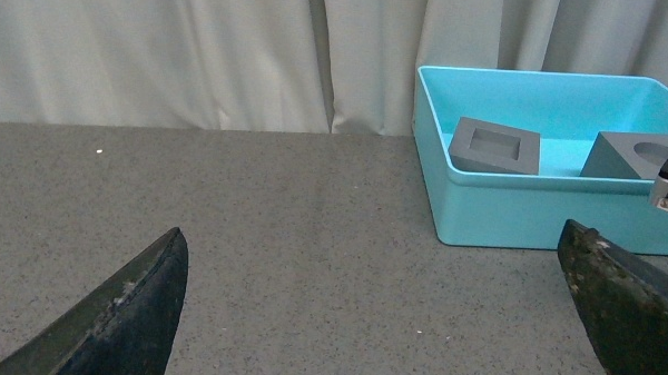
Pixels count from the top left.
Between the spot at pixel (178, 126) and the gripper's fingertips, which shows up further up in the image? the spot at pixel (178, 126)
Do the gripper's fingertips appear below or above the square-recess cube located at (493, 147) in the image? below
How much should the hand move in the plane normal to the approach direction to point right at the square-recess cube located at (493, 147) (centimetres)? 17.7 cm to the right, 16.9 cm down
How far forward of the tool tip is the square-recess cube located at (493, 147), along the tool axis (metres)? 0.351 m
